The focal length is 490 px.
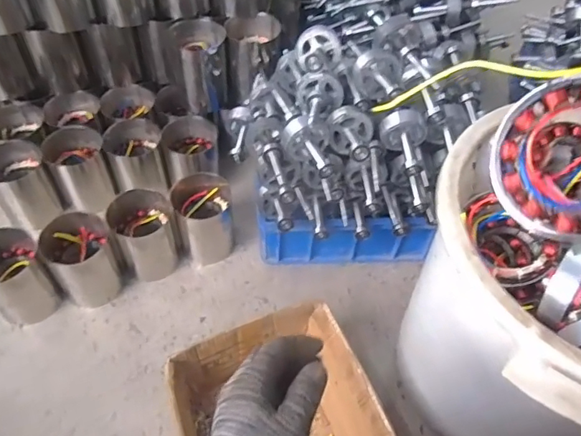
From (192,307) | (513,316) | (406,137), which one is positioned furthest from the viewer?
(192,307)

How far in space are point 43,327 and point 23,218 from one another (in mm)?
256

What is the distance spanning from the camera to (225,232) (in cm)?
102.6

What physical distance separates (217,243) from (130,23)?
0.501 meters

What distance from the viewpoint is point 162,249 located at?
3.148ft

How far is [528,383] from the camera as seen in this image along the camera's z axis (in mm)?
476

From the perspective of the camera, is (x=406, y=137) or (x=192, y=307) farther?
(x=192, y=307)

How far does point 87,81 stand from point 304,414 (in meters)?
1.017

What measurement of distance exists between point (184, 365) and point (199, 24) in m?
0.690

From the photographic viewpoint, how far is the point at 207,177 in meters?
0.970

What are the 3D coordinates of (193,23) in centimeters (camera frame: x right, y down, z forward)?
(-20.3, -40.7, 102.0)

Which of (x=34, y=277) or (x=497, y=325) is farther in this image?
(x=34, y=277)

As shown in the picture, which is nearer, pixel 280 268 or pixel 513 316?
pixel 513 316

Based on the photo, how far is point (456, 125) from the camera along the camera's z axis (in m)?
0.829

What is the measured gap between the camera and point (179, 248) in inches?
40.82

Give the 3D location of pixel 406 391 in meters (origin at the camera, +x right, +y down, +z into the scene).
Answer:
(0.212, 0.318, 0.894)

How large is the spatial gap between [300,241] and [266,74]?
14.72 inches

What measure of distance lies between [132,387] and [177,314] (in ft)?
0.511

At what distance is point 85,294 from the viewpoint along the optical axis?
3.121 ft

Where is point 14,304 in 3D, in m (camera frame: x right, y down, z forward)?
(-0.501, 0.156, 0.883)

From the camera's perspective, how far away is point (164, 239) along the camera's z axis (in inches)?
37.54

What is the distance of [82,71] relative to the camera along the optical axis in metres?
1.106

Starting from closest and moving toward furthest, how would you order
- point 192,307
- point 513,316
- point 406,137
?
point 513,316, point 406,137, point 192,307
